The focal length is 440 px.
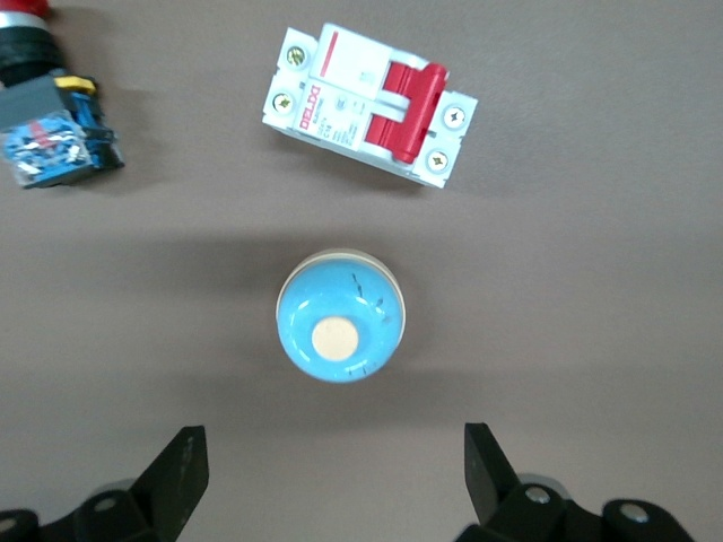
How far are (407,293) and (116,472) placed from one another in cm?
19.4

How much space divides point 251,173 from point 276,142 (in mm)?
19

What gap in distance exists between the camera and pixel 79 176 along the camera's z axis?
20.0 centimetres

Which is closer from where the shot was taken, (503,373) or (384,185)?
(384,185)

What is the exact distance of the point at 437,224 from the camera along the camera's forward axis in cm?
21.6

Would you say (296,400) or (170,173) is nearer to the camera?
(170,173)

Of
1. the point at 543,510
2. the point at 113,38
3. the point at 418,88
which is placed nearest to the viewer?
the point at 543,510

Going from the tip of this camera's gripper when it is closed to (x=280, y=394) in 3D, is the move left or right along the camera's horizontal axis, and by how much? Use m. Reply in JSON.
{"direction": "left", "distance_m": 0.034}

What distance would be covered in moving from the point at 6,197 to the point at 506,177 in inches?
9.64

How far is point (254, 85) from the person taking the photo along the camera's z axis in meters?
0.20

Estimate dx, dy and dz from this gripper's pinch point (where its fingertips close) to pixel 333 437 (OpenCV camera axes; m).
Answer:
(-0.006, 0.032, 0.078)

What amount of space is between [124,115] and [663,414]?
319 millimetres

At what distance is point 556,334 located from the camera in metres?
0.23

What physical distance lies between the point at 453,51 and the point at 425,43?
1.3cm

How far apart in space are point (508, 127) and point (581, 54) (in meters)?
0.04

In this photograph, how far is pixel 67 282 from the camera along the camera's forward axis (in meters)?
0.22

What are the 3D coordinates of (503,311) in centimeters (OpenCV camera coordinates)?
(7.2, 2.0, 22.6)

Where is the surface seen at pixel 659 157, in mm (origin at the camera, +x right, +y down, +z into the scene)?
(143, -56, 209)

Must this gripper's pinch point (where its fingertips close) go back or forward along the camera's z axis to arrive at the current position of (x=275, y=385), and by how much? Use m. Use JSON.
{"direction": "forward", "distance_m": 0.071}

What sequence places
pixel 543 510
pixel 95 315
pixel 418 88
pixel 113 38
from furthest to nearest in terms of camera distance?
pixel 95 315 > pixel 113 38 > pixel 418 88 > pixel 543 510

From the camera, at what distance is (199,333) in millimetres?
229

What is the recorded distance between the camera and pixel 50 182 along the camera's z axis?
0.619ft

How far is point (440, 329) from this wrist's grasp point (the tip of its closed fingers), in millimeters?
87

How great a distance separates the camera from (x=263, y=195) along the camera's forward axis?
21.4 cm

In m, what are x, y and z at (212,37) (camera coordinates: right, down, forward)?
(-0.069, -0.107, 0.198)

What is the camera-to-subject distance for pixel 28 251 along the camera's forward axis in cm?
21.8
